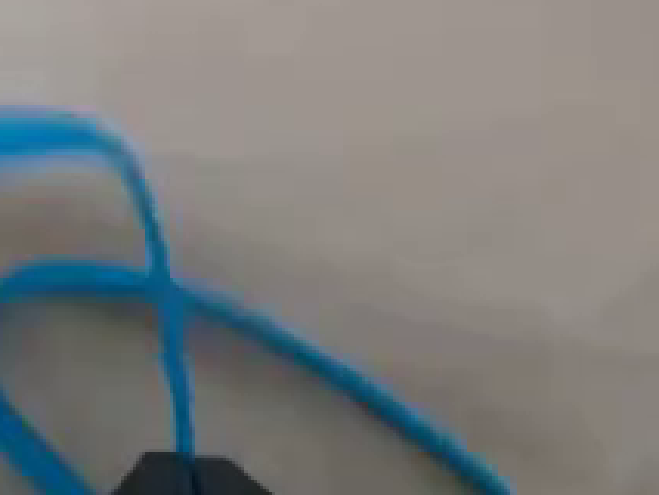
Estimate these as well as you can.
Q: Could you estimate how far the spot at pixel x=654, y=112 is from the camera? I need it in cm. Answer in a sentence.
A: The camera is separated from the spot at pixel x=654, y=112 by 13.9 cm.
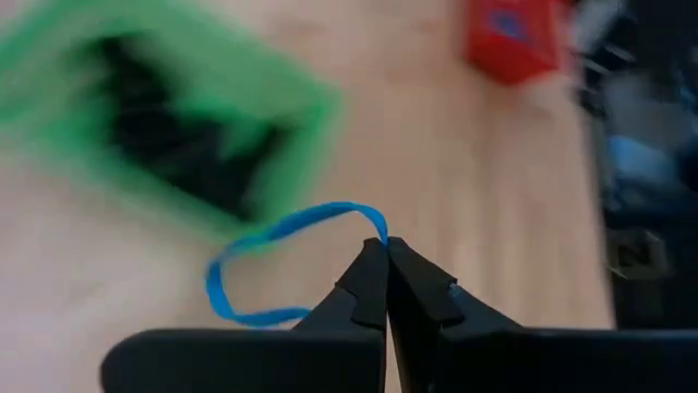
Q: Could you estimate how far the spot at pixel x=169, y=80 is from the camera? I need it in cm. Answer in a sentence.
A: The camera is separated from the spot at pixel x=169, y=80 by 23.0 cm.
